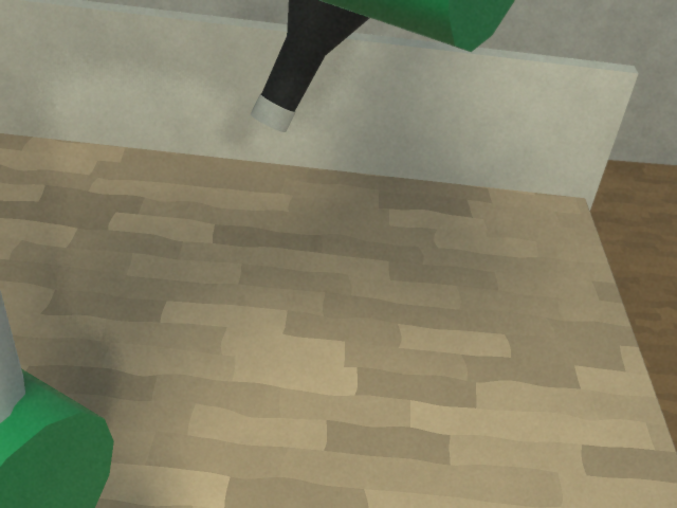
additional distance the spot at pixel [510, 20] beyond the spot at pixel [294, 274]:
1814 millimetres
far object the spot at pixel [75, 411] vs the spot at pixel [409, 198]:
The spot at pixel [409, 198]
closer one (the spot at pixel [528, 13], the spot at pixel [589, 300]):
The spot at pixel [589, 300]
